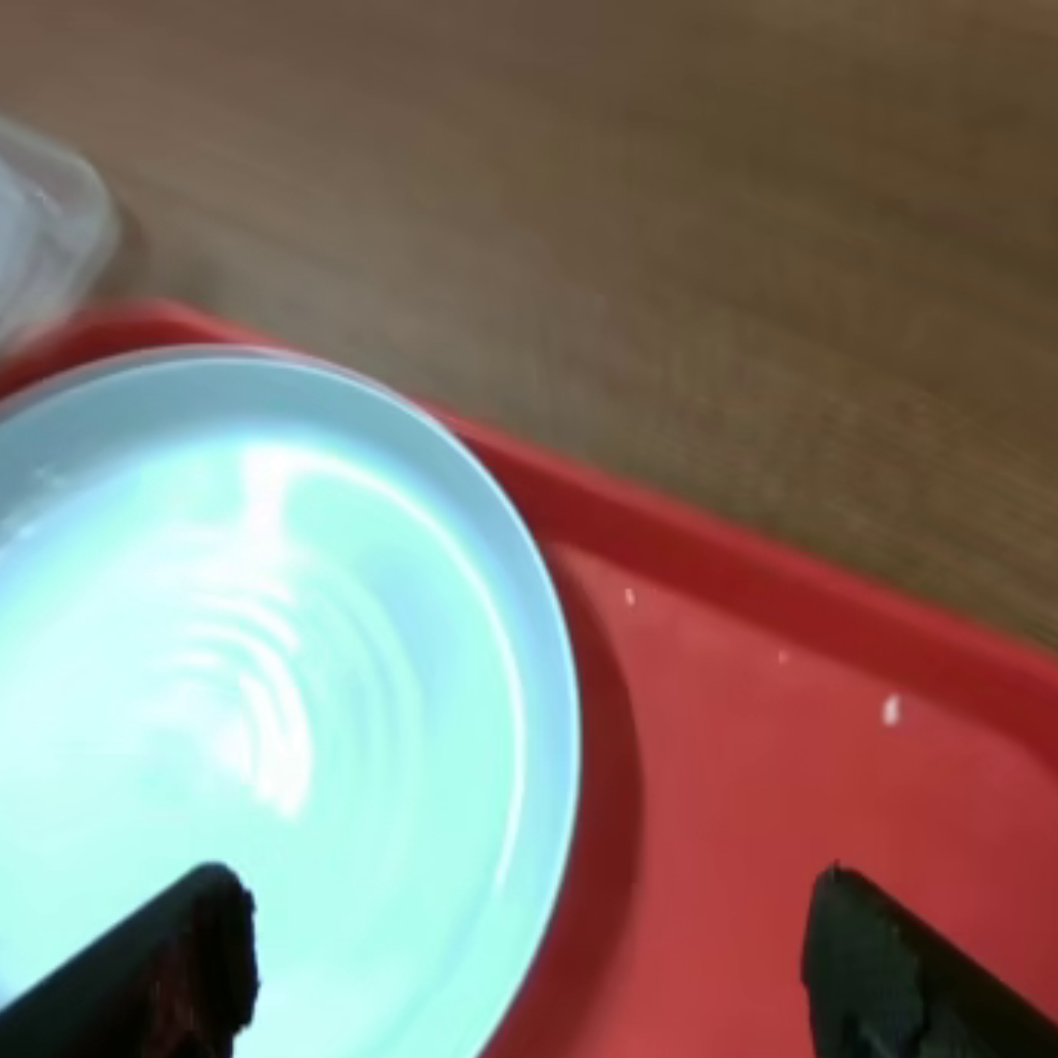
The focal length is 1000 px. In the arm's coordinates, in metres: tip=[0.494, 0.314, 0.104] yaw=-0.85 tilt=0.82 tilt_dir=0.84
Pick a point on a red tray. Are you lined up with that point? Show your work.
Red tray: pixel (823, 725)
Going straight down, the gripper lands at: (592, 934)
Gap right in the picture ≈ 0.047 m
Gap up in the picture ≈ 0.040 m
Picture right, in the arm's axes = (cos(yaw), sin(yaw)) = (cos(-0.85), sin(-0.85)) = (0.660, -0.751)
Picture up, in the arm's axes = (-sin(yaw), cos(yaw)) = (0.751, 0.660)
Move = gap right · picture right + gap up · picture up = 0.047 · (0.660, -0.751) + 0.040 · (0.751, 0.660) = (0.061, -0.009) m
Goal = tip + move = (0.494, 0.314) + (0.061, -0.009) = (0.555, 0.305) m
Length of the move = √(0.061² + (-0.009)²) = 0.062 m
Lined up (within 0.02 m)? 0.062 ≥ 0.02, so no
